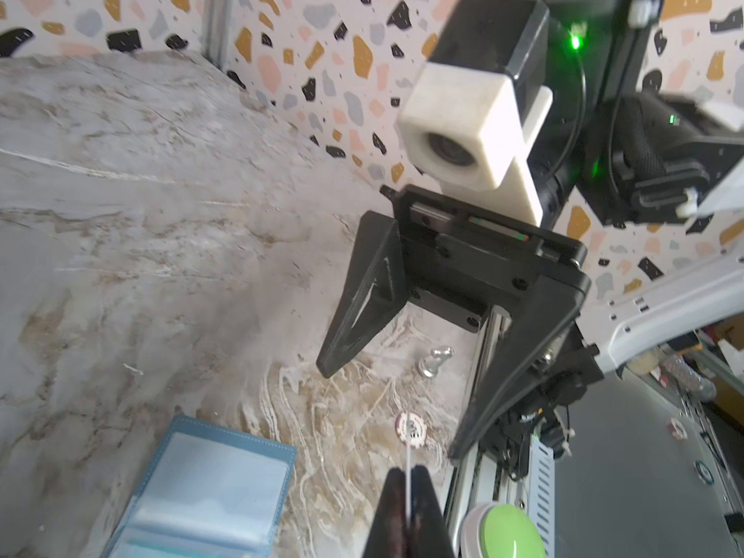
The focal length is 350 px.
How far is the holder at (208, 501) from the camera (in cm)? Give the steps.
Physical size: about 10.6 cm
Edges: (130, 498), (274, 539)
Apparent size = sqrt((274 - 130)^2 + (539 - 498)^2) = 150 px
Depth = focal length * physical size / apparent size = 350 * 10.6 / 150 = 24.7 cm
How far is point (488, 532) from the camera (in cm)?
33.8
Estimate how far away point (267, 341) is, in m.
0.372
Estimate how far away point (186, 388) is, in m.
0.309
